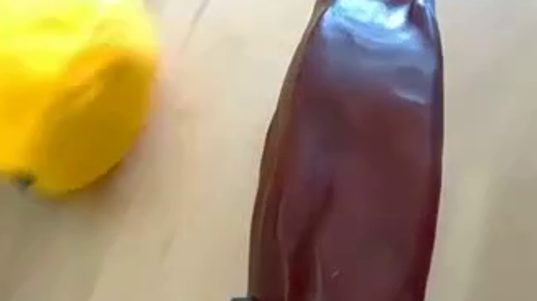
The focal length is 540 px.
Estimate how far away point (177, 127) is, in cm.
17.2
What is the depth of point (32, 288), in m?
0.158
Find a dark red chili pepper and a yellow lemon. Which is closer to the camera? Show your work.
Dark red chili pepper: at (346, 206), depth ≈ 9.0 cm
Yellow lemon: at (60, 71), depth ≈ 13.3 cm
Compare the depths: 9.0 < 13.3
Closer to the camera: dark red chili pepper
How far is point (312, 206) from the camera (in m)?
0.092
